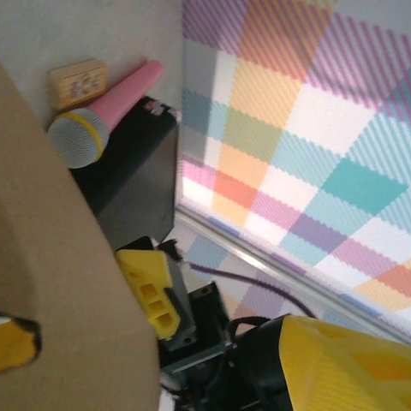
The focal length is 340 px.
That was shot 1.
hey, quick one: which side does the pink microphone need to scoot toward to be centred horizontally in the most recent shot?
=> right
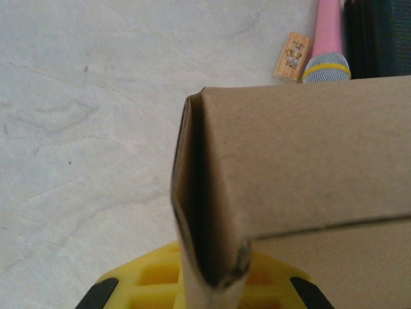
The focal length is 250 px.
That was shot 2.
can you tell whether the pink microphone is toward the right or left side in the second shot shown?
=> right
